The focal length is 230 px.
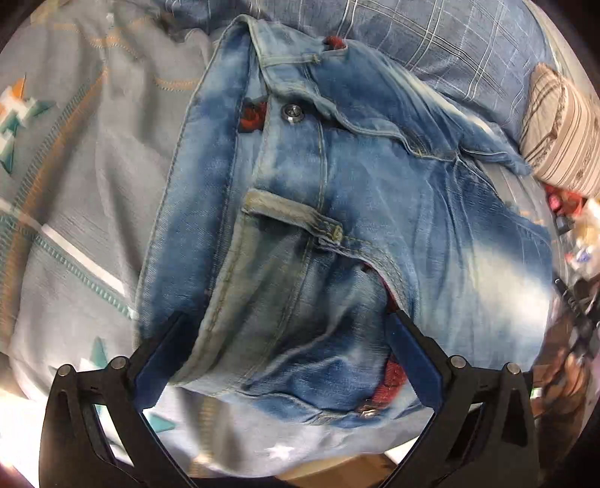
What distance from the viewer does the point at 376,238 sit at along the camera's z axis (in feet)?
0.401

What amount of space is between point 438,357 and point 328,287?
0.064 metres

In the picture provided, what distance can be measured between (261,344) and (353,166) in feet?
0.400

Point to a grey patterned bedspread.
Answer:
(75, 187)

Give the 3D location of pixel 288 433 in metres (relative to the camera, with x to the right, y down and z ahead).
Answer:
(-0.001, 0.116, 0.109)

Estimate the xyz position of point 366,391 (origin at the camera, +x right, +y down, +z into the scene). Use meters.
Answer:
(0.042, 0.081, 0.105)

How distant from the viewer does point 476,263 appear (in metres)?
0.163

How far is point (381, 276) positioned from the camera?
0.369ft

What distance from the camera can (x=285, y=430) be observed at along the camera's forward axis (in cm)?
10.9

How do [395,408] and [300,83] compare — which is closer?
[395,408]

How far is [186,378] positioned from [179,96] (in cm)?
20.0

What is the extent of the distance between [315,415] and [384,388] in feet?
0.136

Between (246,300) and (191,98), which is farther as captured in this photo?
(191,98)

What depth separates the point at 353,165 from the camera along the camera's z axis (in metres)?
0.145

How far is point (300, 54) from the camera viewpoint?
0.548 feet

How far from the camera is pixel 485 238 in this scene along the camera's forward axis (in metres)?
0.171

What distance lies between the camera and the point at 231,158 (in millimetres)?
137
